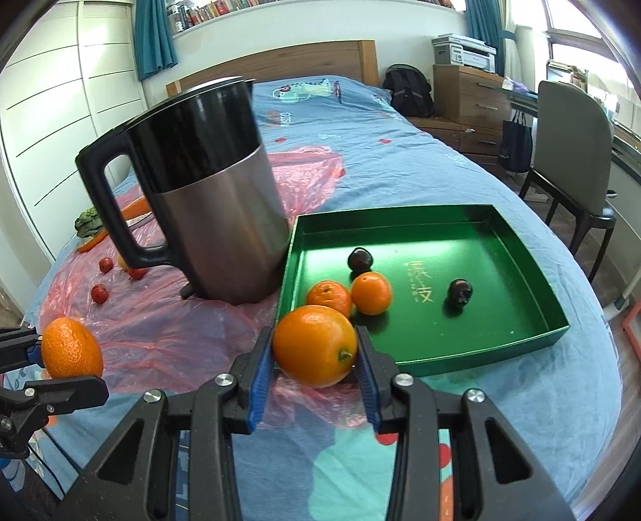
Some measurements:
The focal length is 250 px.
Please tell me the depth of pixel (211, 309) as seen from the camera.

Around 26.0 cm.

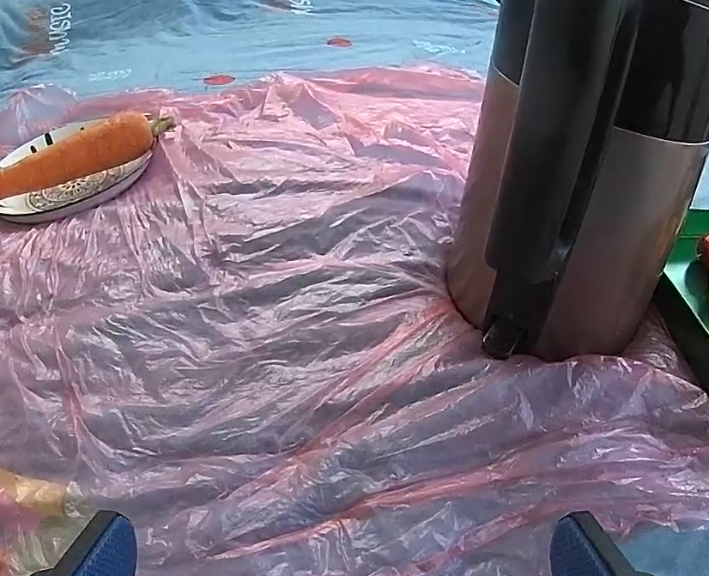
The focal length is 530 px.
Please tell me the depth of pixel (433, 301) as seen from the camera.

Around 34.4 cm.

